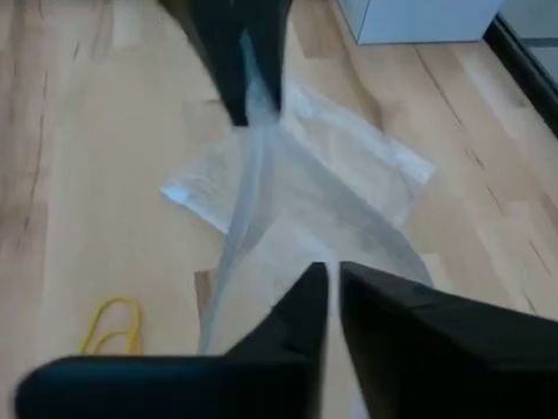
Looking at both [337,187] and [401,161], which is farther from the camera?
[401,161]

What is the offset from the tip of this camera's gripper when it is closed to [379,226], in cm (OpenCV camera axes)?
(6.1, -0.6, 17.5)

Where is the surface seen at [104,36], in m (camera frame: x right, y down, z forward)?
(-0.163, -0.161, 0.356)

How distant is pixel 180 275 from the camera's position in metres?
0.248

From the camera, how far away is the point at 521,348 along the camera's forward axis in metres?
0.046

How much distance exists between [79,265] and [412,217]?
238 millimetres

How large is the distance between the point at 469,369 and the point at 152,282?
0.745 feet

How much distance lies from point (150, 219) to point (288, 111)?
0.497 ft

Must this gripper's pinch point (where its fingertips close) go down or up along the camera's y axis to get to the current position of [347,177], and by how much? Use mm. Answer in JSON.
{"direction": "up", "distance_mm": 45}

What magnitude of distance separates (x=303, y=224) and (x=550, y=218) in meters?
0.213

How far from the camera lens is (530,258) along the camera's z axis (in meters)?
0.283

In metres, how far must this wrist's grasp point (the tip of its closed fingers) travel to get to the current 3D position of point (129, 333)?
0.166

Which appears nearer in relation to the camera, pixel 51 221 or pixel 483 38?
pixel 51 221

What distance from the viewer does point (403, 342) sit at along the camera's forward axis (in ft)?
0.205

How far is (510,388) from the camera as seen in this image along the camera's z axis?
0.035 m

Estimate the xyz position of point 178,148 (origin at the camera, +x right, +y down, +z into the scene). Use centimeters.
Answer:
(-7.9, -4.8, 30.0)

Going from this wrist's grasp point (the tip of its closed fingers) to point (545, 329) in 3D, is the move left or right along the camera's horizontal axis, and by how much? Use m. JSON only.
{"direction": "right", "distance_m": 0.023}

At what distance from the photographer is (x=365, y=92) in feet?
1.175

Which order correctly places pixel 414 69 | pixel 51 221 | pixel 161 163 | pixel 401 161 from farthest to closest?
pixel 414 69, pixel 401 161, pixel 161 163, pixel 51 221

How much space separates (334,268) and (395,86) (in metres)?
0.208

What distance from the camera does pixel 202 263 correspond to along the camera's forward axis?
0.253 m

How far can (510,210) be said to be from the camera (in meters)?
0.306

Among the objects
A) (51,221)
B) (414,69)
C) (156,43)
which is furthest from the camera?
(414,69)

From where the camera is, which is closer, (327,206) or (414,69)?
(327,206)

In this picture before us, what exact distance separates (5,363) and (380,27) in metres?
0.412

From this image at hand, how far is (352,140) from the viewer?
1.066ft

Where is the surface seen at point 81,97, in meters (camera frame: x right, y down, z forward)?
(-0.162, -0.093, 0.316)
